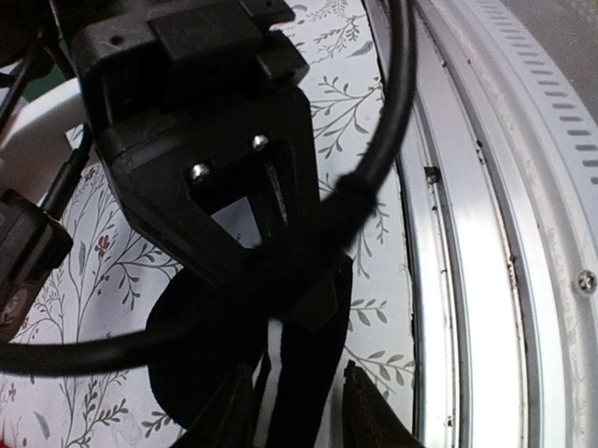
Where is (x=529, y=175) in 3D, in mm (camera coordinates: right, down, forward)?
(112, -21, 124)

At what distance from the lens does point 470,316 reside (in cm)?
10.7

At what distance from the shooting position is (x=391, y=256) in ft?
0.425

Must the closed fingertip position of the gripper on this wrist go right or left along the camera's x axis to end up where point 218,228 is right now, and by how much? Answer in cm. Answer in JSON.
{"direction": "left", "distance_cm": 2.2}

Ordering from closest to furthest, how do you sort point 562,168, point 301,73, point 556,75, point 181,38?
point 181,38 → point 301,73 → point 562,168 → point 556,75

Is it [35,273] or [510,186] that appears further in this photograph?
[510,186]

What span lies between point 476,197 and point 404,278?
52 mm

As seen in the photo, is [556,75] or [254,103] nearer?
[254,103]

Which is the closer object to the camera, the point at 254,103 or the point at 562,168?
the point at 254,103

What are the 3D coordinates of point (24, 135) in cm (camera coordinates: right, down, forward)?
(-7.8, -2.4, 6.7)

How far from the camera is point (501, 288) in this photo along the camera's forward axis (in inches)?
4.25

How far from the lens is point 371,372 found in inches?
4.29

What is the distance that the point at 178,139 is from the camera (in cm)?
8.1

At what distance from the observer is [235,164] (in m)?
0.093

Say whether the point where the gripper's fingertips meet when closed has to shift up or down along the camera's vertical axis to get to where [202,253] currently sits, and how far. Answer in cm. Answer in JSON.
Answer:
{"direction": "up", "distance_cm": 4.3}

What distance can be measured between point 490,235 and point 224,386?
11.8 centimetres

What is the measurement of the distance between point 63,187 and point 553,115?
0.234 metres

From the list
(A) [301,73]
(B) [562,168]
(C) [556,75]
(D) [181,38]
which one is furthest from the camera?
(C) [556,75]

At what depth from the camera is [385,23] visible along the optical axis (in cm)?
21.8

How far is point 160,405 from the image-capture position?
0.121 metres

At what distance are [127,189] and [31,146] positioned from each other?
1.54 inches

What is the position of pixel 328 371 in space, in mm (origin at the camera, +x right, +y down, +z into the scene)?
(12, 58, 112)

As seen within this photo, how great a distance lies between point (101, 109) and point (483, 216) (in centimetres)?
14.8

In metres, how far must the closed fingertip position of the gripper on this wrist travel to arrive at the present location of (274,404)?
0.027

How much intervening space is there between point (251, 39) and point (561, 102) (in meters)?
0.183

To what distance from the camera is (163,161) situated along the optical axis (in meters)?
0.079

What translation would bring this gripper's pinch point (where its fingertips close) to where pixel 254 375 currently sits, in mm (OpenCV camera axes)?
(-17, 11, 24)
